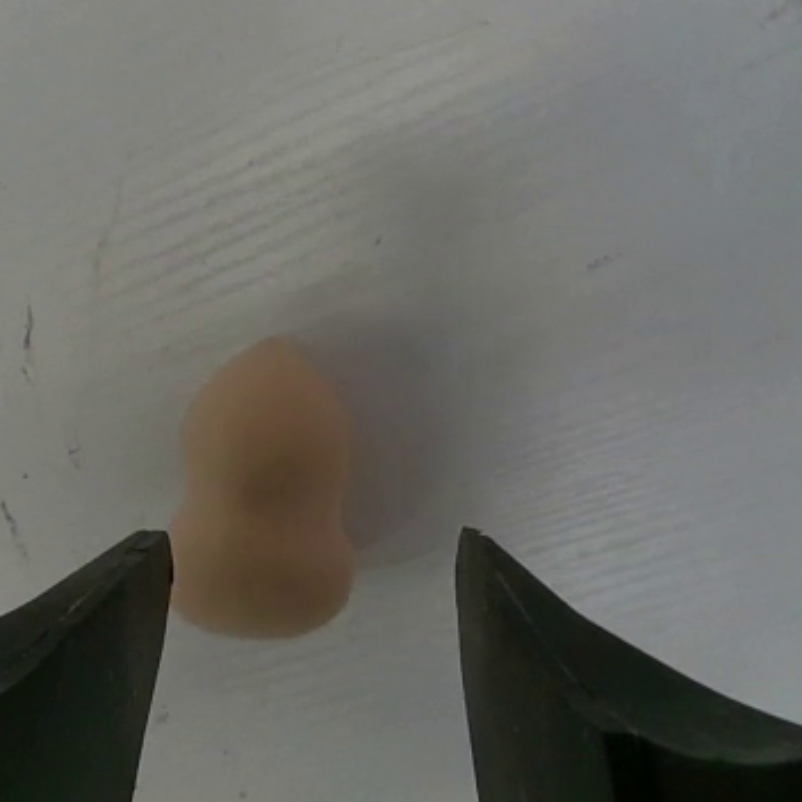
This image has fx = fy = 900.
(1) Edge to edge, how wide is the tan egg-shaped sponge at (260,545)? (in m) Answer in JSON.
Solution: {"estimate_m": 0.030}
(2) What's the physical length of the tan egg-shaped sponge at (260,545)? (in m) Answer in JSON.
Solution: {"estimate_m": 0.056}
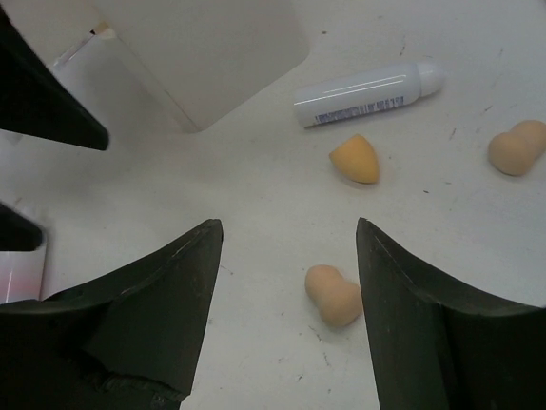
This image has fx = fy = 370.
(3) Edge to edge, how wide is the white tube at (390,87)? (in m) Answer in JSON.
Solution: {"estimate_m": 0.041}
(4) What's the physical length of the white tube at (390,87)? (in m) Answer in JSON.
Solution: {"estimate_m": 0.154}
